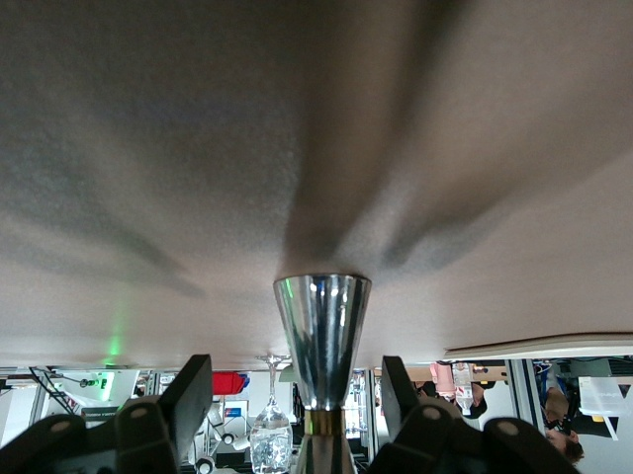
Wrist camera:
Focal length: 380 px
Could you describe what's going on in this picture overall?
The view is upside down, with a shiny metal double-ended jigger on a pale surface between two black gripper fingers. A clear stemmed glass is just behind it, and shadows stretch across the surface. In the background is a cluttered indoor workspace with equipment and people.

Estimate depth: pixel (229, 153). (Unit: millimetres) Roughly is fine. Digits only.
68

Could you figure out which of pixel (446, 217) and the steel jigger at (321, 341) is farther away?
steel jigger at (321, 341)

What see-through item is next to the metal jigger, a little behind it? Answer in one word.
glass

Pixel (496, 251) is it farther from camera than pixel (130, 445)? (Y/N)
Y

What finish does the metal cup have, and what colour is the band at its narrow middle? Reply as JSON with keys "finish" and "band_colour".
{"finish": "shiny", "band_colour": "gold"}

